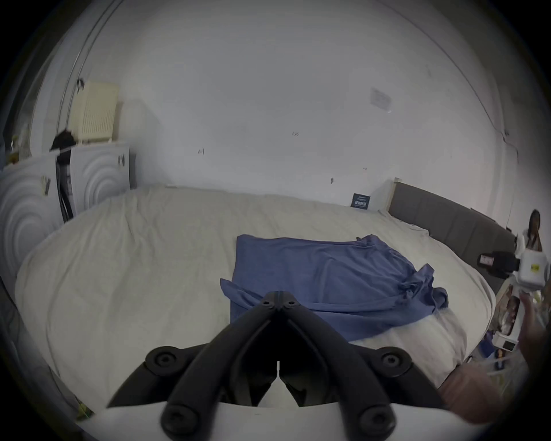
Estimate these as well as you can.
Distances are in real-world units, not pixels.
**Straight-line distance, point 181,201 to point 171,241?**
I'd say 39.6 cm.

**Straight-line distance, point 228,170 to point 379,346?**
I'd say 118.7 cm.

**Straight-line distance, point 189,315 to point 394,299?**
I'd say 47.1 cm.

**From where the camera stands, is point 181,201 or point 228,170 closer?**
Pretty sure it's point 181,201.

**So how far away from us is point 394,299 in this picture?**
Point 394,299 sits about 31.7 cm away.

